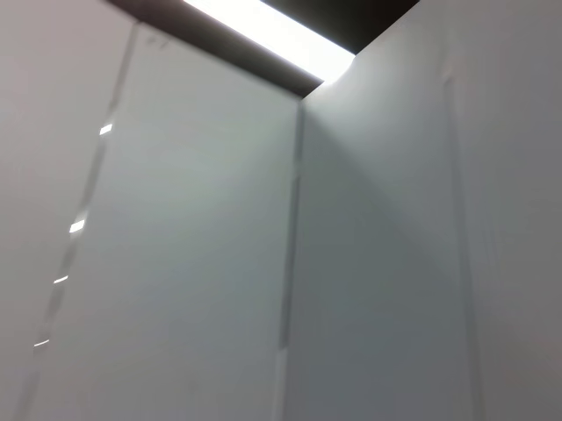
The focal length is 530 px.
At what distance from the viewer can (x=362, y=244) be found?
0.814 metres

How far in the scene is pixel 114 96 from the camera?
0.852 metres

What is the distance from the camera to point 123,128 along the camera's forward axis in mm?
847

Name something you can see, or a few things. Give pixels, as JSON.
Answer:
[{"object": "ceiling light strip", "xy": [264, 32]}]

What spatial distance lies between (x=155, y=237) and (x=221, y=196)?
148mm

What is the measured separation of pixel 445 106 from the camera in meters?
0.737

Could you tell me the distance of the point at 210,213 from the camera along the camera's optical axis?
90.4 centimetres

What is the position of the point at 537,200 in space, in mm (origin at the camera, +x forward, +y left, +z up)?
(581, -271, 12)

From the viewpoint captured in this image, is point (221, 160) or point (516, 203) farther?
point (221, 160)

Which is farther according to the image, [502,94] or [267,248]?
[267,248]

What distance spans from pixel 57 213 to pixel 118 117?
7.39 inches

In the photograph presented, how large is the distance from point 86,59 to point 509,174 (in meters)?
0.644

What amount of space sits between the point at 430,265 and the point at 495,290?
0.104 m

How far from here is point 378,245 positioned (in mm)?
783

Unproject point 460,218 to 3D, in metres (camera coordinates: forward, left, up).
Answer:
(0.665, -0.216, -0.009)

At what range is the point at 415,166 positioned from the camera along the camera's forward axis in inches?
29.82

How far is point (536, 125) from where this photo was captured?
1.982 feet

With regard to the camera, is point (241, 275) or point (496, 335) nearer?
point (496, 335)
